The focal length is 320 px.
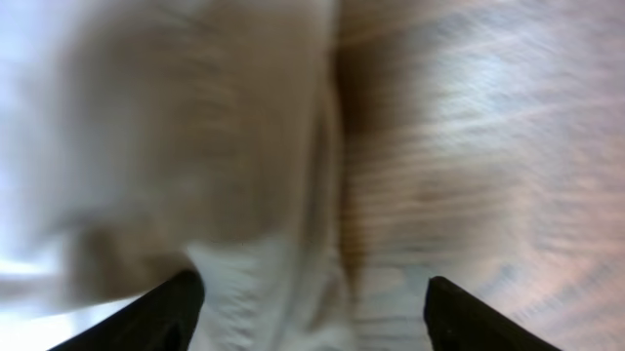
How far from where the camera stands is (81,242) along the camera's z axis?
0.151 meters

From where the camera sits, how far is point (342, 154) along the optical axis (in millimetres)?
121

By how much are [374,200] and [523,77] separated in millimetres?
63

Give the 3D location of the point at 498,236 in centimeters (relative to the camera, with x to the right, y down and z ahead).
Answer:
(6.7, 2.2, 11.5)

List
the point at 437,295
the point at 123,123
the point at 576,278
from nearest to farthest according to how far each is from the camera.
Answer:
the point at 437,295 → the point at 576,278 → the point at 123,123

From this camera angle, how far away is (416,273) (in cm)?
12.7

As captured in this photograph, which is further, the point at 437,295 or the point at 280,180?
the point at 280,180

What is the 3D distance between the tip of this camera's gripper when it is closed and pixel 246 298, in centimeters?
6.1

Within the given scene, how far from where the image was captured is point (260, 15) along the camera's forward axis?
0.369 ft

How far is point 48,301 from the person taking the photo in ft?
0.530

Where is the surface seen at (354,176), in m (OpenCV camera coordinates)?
(0.016, 0.000, 0.122)

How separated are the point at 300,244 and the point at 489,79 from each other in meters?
0.093

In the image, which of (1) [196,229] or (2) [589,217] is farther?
(1) [196,229]

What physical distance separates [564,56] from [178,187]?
5.76 inches

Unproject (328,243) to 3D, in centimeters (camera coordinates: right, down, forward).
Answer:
(0.6, 2.8, 13.3)

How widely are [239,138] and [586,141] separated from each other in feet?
0.395

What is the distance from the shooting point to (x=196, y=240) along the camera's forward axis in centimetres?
13.7

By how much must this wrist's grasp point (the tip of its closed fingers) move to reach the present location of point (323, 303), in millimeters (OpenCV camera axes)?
(5, 23, 46)

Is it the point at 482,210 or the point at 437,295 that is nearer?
the point at 437,295

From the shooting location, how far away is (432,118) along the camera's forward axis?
0.358 ft

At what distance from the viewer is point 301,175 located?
0.127 metres

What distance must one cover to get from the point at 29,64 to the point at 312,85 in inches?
4.86

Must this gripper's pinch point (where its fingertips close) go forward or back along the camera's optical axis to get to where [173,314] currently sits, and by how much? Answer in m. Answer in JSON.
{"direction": "back", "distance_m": 0.017}

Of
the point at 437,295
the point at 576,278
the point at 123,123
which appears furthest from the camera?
the point at 123,123

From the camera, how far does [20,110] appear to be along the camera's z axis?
0.142 metres

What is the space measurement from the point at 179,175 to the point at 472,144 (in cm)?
11.5

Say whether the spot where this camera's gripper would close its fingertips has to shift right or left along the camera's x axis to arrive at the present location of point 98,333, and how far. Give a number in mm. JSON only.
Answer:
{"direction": "left", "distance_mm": 39}
